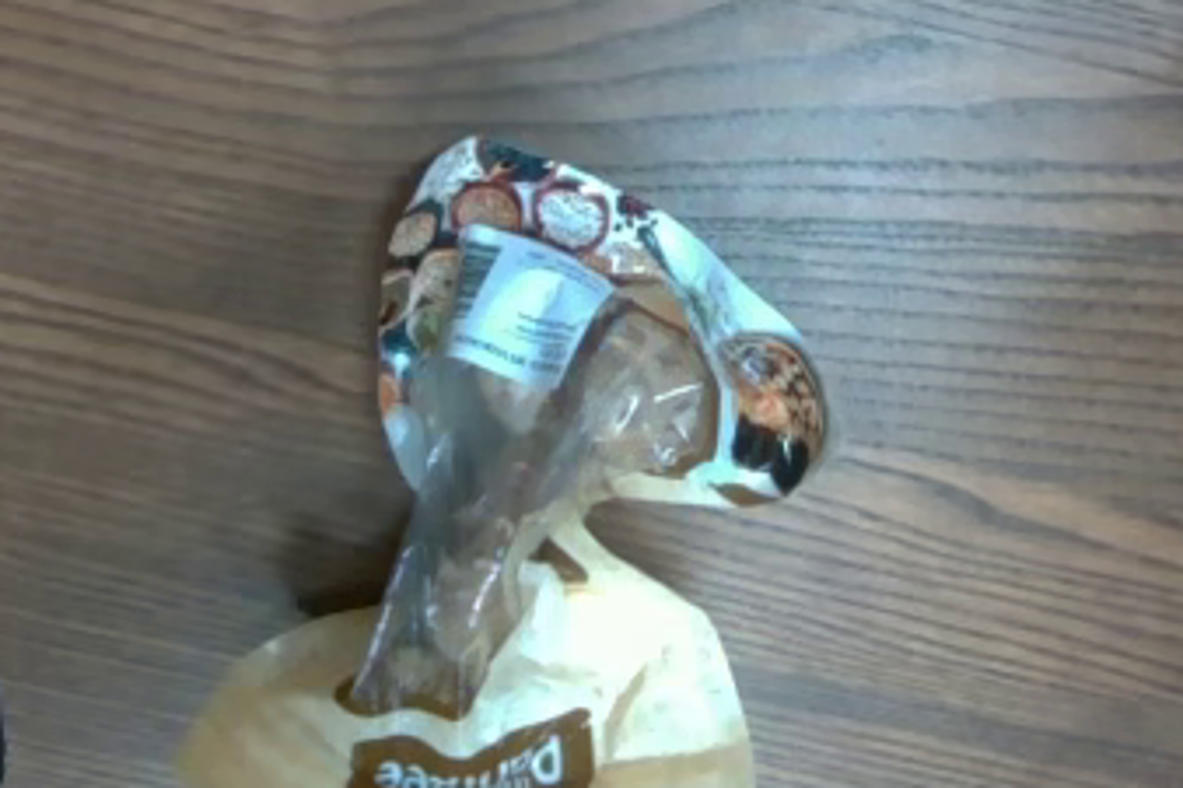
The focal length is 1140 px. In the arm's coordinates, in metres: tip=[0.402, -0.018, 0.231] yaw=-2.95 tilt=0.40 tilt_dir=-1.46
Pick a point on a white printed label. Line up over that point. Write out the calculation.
White printed label: at (526, 302)
Going straight down, the gripper lands at: (554, 403)
Offset right in the picture ≈ -0.008 m
Offset up in the picture ≈ 0.024 m
Picture right, in the arm's axes = (cos(yaw), sin(yaw)) = (cos(-2.95), sin(-2.95)) = (-0.982, -0.190)
Picture up, in the arm's axes = (-sin(yaw), cos(yaw)) = (0.190, -0.982)
Move = offset right * picture right + offset up * picture up = -0.008 * (-0.982, -0.190) + 0.024 * (0.190, -0.982) = (0.012, -0.022) m
New position = tip + move = (0.402, -0.018) + (0.012, -0.022) = (0.414, -0.040) m
Length of the move = sqrt(0.012^2 + (-0.022)^2) = 0.025 m
Lined up to begin with (within 0.02 m)? 0.025 >= 0.02, so no
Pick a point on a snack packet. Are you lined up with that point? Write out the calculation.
Snack packet: at (463, 751)
Going straight down, the gripper lands at: (554, 403)
Offset right in the picture ≈ -0.022 m
Offset up in the picture ≈ -0.089 m
Picture right, in the arm's axes = (cos(yaw), sin(yaw)) = (cos(-2.95), sin(-2.95)) = (-0.982, -0.190)
Picture up, in the arm's axes = (-sin(yaw), cos(yaw)) = (0.190, -0.982)
Move = offset right * picture right + offset up * picture up = -0.022 * (-0.982, -0.190) + (-0.089) * (0.190, -0.982) = (0.005, 0.092) m
New position = tip + move = (0.402, -0.018) + (0.005, 0.092) = (0.407, 0.074) m
Length of the move = sqrt(0.005^2 + 0.092^2) = 0.092 m
Lined up (within 0.02 m)? 0.092 >= 0.02, so no
